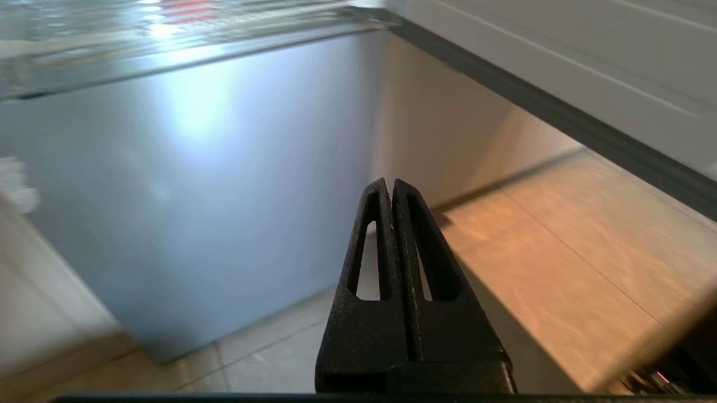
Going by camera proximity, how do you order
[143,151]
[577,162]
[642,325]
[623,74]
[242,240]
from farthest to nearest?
1. [577,162]
2. [642,325]
3. [242,240]
4. [143,151]
5. [623,74]

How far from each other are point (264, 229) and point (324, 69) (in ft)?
1.180

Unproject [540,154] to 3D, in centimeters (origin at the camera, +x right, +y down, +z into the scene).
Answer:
(67.9, -16.9, 133.8)

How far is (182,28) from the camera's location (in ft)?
1.659

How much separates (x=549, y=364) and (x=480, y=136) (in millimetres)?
660

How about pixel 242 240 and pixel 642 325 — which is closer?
pixel 242 240

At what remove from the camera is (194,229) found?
678mm

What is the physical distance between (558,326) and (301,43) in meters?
1.029

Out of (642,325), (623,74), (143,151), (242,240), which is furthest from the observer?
(642,325)

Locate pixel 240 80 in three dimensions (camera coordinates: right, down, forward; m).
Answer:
(-0.179, -0.181, 0.543)

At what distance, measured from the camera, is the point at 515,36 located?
36.6 cm

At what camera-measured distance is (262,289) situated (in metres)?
0.913

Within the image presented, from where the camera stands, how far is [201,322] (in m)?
0.875

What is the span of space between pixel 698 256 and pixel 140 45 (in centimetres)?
170.0

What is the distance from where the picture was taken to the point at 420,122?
2.733 feet

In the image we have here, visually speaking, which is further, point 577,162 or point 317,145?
point 577,162

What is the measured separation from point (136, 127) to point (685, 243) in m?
1.688

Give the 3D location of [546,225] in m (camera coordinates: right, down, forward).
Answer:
(0.685, 0.092, 1.299)

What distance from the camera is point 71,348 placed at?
833 millimetres

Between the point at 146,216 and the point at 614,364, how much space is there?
1.196 meters

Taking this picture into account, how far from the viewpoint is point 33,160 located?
0.468 metres

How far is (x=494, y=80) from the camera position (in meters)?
0.416
